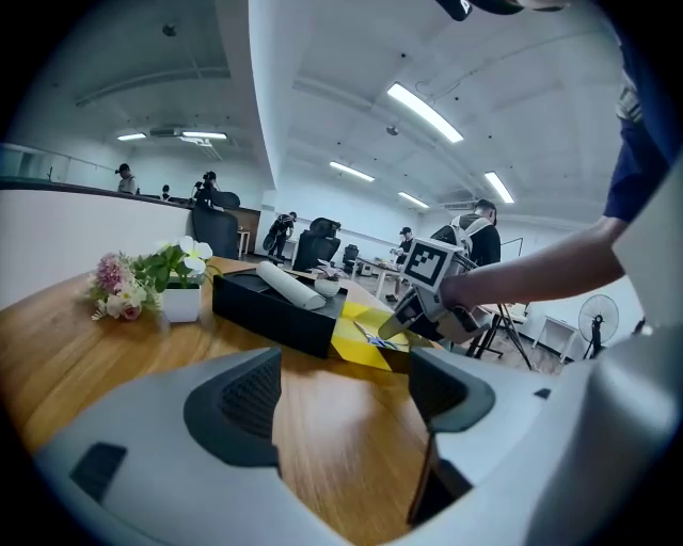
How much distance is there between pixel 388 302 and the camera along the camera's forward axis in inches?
130.21

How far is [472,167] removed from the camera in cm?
276.4

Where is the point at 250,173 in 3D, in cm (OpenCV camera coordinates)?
(-260.7, -277.8, 372.1)

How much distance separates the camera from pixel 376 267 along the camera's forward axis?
2.78 m

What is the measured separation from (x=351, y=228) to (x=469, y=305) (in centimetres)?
510.0

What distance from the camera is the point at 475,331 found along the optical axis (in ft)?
0.57

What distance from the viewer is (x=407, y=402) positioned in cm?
18.9

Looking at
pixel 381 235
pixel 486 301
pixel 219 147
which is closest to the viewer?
pixel 486 301

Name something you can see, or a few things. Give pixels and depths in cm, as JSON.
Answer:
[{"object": "box", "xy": [356, 333], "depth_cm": 35.9}]

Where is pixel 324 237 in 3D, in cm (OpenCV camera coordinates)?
(-17.1, -32.2, 144.6)

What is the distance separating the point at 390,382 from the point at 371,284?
4368mm

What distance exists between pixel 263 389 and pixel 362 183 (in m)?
5.69

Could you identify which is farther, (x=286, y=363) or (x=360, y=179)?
(x=360, y=179)

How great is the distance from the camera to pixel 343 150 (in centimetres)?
360.9

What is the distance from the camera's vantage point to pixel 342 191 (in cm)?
475.2

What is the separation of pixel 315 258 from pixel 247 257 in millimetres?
3448

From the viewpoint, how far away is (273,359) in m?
0.07
